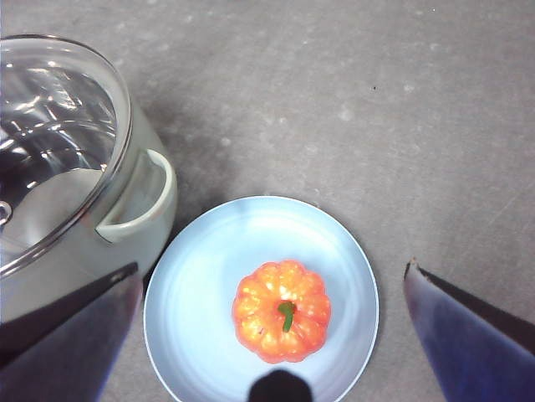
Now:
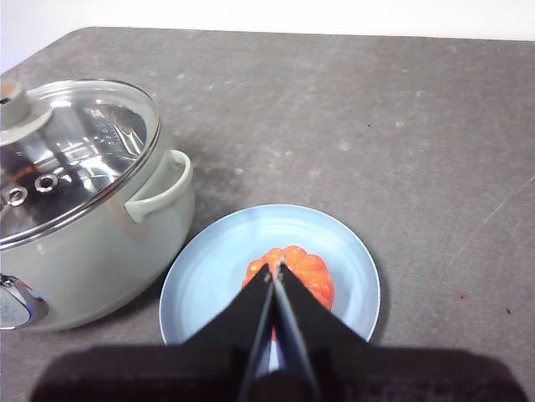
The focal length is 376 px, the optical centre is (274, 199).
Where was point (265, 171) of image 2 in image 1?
[255, 143]
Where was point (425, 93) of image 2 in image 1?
[440, 47]
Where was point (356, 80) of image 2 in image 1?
[362, 22]
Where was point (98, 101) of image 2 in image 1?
[51, 64]
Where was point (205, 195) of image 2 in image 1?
[187, 172]
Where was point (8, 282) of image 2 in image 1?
out of view
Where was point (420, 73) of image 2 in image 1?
[436, 17]
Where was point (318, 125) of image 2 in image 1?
[317, 83]
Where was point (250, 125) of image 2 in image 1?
[237, 78]
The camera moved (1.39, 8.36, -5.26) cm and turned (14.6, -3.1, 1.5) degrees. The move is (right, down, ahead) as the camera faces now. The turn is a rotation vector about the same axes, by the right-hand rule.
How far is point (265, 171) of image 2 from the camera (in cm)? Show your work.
Match in image 1: (255, 143)
Lens distortion: small
With the camera's turn undone = (255, 143) rotated by (-14.6, 3.1, -1.5) degrees = (275, 240)
Parallax in y = 240 - 171 = 69 px
Pixels from centre = 240 - 199 = 41 px
Depth = (focal length * move down - pixels from centre * move ahead) / parallax = (376 * 8.36 - 41 * (-5.26)) / 69 = (3143.36 - (-215.66)) / 69 = 3359.02 / 69 = 48.7 cm
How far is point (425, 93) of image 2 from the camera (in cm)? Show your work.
Match in image 1: (440, 47)
Lens distortion: small
With the camera's turn undone = (440, 47) rotated by (-14.6, 3.1, -1.5) degrees = (450, 144)
Parallax in y = 144 - 93 = 51 px
Pixels from centre = 144 - 199 = -55 px
Depth = (focal length * move down - pixels from centre * move ahead) / parallax = (376 * 8.36 - (-55) * (-5.26)) / 51 = (3143.36 - 289.3) / 51 = 2854.06 / 51 = 56.0 cm
